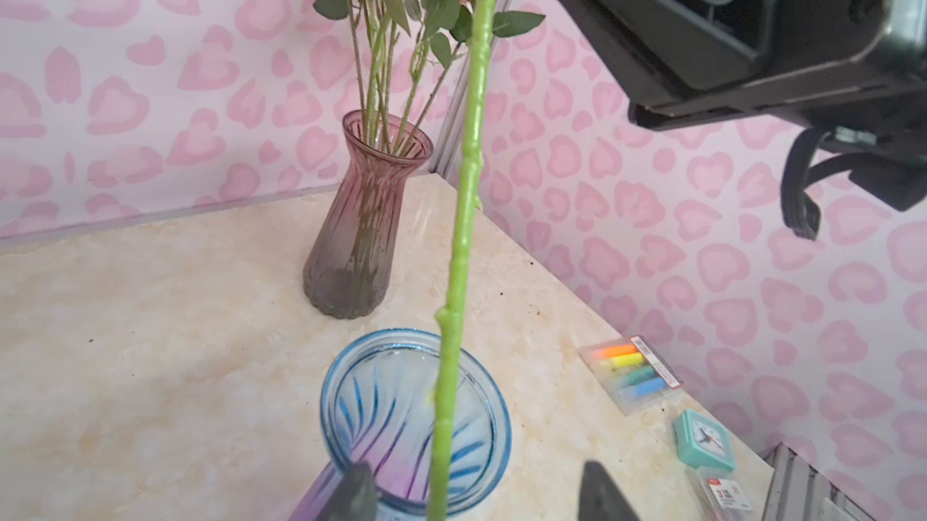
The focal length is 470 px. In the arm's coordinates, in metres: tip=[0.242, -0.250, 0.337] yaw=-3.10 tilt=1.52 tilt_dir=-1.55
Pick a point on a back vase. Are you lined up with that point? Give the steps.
Back vase: pixel (352, 249)
Going straight down, the gripper lands: below the image
Offset right in the image ~ -0.050 m
Offset up in the image ~ 0.379 m
Image right, in the arm's axes = (cos(yaw), sin(yaw)) = (cos(-3.10), sin(-3.10)) = (-0.999, -0.042)
Image up, in the arm's axes = (-sin(yaw), cos(yaw)) = (0.042, -0.999)
Move = offset right * image right + offset up * image up = -0.050 * (-0.999, -0.042) + 0.379 * (0.042, -0.999) = (0.066, -0.377) m
Target = tip + move = (0.242, -0.250) + (0.066, -0.377) = (0.308, -0.627) m
Length of the move = sqrt(0.066**2 + (-0.377)**2) = 0.383 m
Lined up (within 0.02 m)? 0.383 >= 0.02, so no
